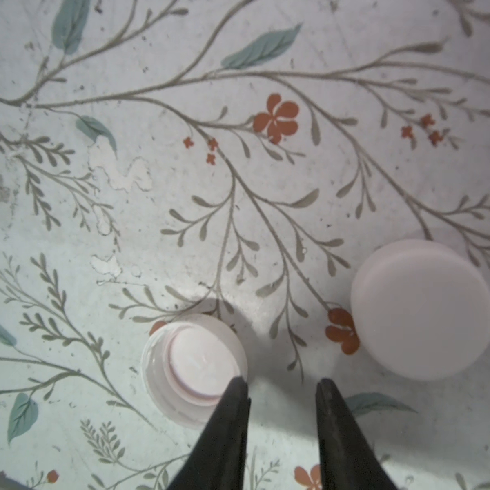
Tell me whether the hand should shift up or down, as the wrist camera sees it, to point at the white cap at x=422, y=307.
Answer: As shown by the wrist cam, the gripper reaches the white cap at x=422, y=307 in aim by moving up.
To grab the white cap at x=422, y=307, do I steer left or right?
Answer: To center on the white cap at x=422, y=307, the arm must translate right.
